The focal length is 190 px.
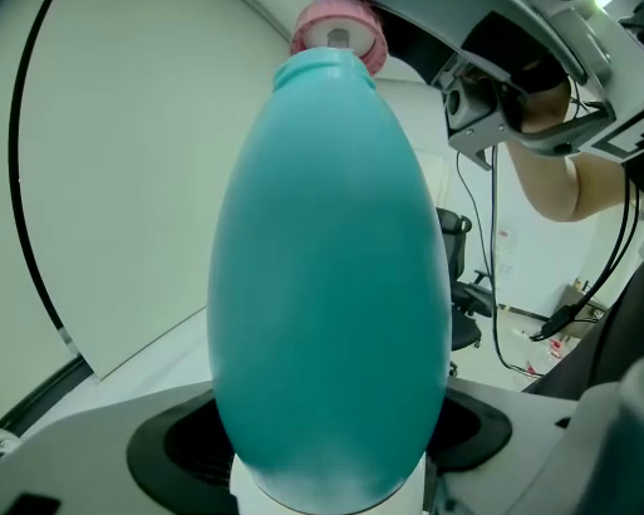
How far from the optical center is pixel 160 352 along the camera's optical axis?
2.586 ft

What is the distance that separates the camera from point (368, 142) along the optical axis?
63 millimetres

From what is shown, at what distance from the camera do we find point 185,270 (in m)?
1.02

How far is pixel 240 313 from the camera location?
5.8 cm

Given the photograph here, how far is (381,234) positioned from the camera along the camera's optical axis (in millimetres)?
57

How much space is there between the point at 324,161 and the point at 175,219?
118.7 centimetres

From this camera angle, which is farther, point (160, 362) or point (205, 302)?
point (205, 302)

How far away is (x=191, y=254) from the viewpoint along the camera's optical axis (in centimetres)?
104.8

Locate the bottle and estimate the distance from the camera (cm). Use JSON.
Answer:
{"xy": [328, 274], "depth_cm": 5.5}

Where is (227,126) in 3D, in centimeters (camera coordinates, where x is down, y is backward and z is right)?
(-88.0, -107.4, -60.8)

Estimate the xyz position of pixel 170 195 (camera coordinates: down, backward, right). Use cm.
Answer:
(-35.4, -84.7, -80.1)

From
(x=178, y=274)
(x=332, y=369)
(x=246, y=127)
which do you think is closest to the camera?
(x=332, y=369)

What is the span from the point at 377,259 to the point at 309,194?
0.03m

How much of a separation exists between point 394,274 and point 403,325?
0.054 feet

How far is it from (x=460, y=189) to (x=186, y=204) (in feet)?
9.06

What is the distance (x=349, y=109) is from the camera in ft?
0.21

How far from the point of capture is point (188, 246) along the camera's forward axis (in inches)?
40.29

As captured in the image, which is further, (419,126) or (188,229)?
(419,126)
